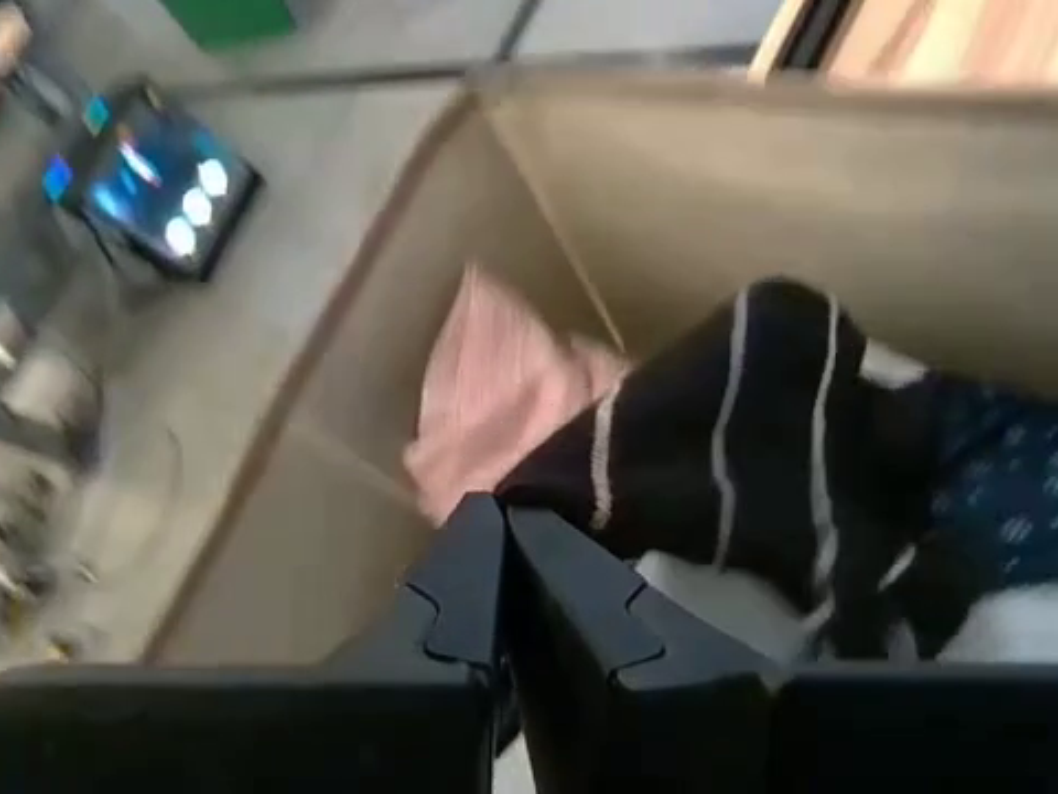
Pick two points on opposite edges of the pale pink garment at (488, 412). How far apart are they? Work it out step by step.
Real size: about 7.9 cm
Edge pixels: (426, 513), (543, 324)
Size in the image = sqrt((543 - 426)^2 + (513 - 324)^2) = 222 px
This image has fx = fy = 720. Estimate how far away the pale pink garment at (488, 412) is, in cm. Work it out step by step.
Distance from the camera = focal length * real size / size in the image = 720 * 7.9 / 222 = 25.6 cm
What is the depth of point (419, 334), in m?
0.263
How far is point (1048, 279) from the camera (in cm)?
18.8
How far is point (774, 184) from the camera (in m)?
0.215
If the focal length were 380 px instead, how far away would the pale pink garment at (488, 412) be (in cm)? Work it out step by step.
Distance from the camera = focal length * real size / size in the image = 380 * 7.9 / 222 = 13.5 cm
